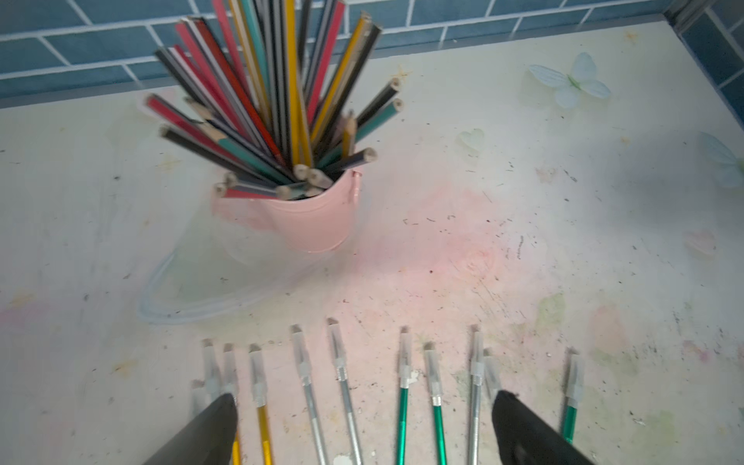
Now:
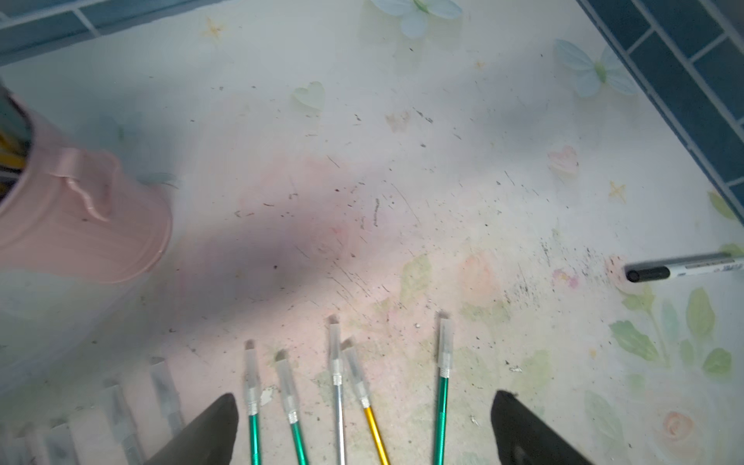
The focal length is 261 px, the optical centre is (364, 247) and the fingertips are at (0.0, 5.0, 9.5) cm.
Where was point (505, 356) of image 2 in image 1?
[630, 406]
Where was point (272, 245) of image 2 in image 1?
[430, 254]
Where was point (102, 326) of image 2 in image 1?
[295, 283]
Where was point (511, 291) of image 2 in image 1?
[640, 348]
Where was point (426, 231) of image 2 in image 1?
[563, 274]
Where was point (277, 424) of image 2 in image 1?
[419, 403]
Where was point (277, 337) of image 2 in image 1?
[427, 330]
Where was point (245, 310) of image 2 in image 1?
[403, 300]
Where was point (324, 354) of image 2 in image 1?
[465, 355]
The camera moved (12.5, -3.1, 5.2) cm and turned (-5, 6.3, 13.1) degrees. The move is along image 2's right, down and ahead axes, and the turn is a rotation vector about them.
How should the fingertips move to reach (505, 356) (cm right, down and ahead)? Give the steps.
Same point in image 1: (630, 406)
Lens distortion: small
Corrected for the turn = (630, 406) rotated by (5, -6.3, -13.1) degrees = (591, 311)
Disparity in x = 591 − 505 = 86 px
Pixels from centre = 591 − 364 = 227 px
Depth = (focal length × move right − pixels from centre × move ahead) ÷ disparity = (261 × 12.5 − 227 × 5.2) ÷ 86 = (3262.5 − 1180.4) ÷ 86 = 2082.1 ÷ 86 = 24.2 cm
Right of the camera ≈ 13.2 cm
Down from the camera ≈ 9.4 cm
Offset = (right, down, depth) − fingertips = (13.2, 9.4, 24.2) − (0.0, 5.0, 9.5) = (13.2, 4.4, 14.7) cm
Is that point where the fingertips would close? no
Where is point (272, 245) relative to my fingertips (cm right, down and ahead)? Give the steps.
Same point in image 1: (430, 254)
Lens distortion: small
Corrected for the turn = (430, 254) rotated by (5, -6.3, -13.1) degrees = (398, 220)
Disparity in x = 398 − 272 = 126 px
Pixels from centre = 398 − 364 = 34 px
Depth = (focal length × move right − pixels from centre × move ahead) ÷ disparity = (261 × 12.5 − 34 × 5.2) ÷ 126 = (3262.5 − 176.8) ÷ 126 = 3085.7 ÷ 126 = 24.5 cm
Right of the camera = (x − centre x) × depth ÷ focal length = (272 − 364) × 24.5 ÷ 261 = -8.6 cm
Down from the camera = (y − centre y) × depth ÷ focal length = (245 − 247) × 24.5 ÷ 261 = -0.2 cm
Offset = (right, down, depth) − fingertips = (-8.6, -0.2, 24.5) − (0.0, 5.0, 9.5) = (-8.6, -5.2, 15.0) cm
Is that point where the fingertips would close? no
